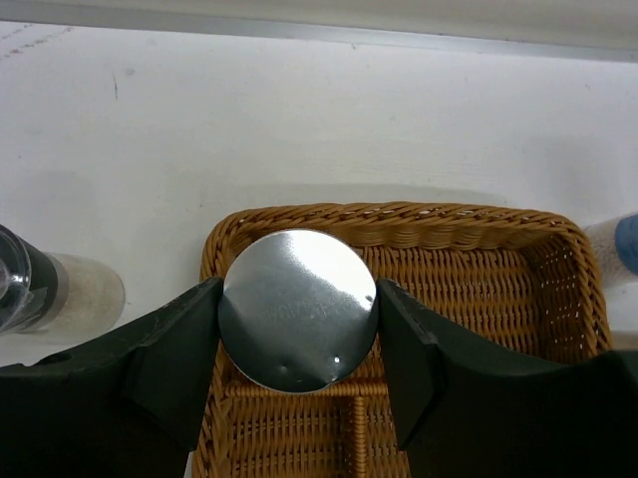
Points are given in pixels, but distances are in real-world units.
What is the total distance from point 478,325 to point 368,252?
11.2 centimetres

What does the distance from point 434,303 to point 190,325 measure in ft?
0.849

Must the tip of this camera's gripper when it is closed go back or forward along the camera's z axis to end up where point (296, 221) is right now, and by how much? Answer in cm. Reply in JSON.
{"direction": "forward", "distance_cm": 12.7}

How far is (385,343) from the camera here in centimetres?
13.4

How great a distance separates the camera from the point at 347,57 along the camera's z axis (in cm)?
37.9

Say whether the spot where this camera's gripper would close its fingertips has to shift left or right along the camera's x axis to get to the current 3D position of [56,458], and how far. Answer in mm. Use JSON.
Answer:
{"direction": "left", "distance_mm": 34}

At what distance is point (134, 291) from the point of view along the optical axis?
1.031 feet

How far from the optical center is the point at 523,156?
375 millimetres

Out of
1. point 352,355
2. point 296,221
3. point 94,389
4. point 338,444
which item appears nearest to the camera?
point 94,389

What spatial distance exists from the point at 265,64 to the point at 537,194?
0.288 m

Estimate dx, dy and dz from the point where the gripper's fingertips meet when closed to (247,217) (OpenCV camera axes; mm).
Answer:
(-40, -36, 124)

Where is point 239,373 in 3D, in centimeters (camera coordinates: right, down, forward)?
(-4.9, 8.9, 26.6)

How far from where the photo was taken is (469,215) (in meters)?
0.291

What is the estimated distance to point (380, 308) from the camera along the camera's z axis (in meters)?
0.142

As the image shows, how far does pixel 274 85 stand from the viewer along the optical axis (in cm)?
36.5

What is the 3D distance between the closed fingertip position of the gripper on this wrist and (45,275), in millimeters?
149

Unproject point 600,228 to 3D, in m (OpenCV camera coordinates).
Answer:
(0.259, -0.014, 0.345)

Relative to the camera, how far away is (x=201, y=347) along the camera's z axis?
123mm

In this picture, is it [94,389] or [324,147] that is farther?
[324,147]

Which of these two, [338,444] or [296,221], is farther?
[338,444]

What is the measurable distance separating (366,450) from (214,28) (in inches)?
15.35

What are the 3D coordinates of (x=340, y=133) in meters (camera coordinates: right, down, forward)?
(0.027, -0.103, 0.361)

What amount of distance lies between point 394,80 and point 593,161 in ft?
0.704

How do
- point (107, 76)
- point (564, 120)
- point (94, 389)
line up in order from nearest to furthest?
point (94, 389) < point (107, 76) < point (564, 120)

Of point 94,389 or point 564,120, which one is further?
point 564,120

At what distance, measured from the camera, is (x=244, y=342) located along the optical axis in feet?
0.430

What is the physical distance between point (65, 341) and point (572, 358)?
1.288 feet
